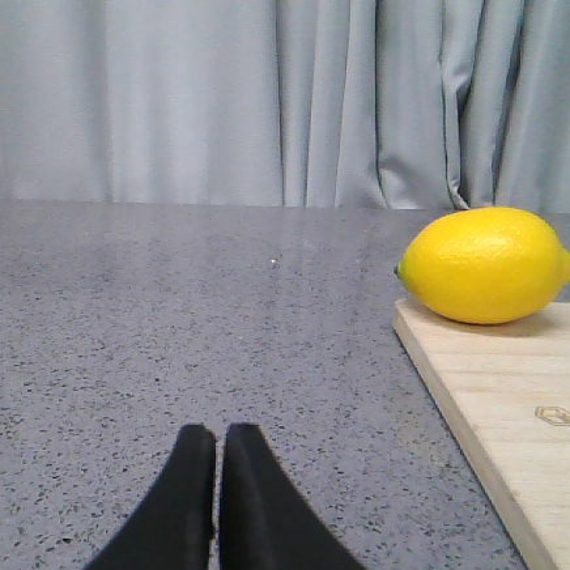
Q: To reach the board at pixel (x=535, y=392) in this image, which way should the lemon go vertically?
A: down
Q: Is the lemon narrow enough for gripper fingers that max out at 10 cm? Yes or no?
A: yes
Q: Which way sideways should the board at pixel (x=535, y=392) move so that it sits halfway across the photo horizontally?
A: left
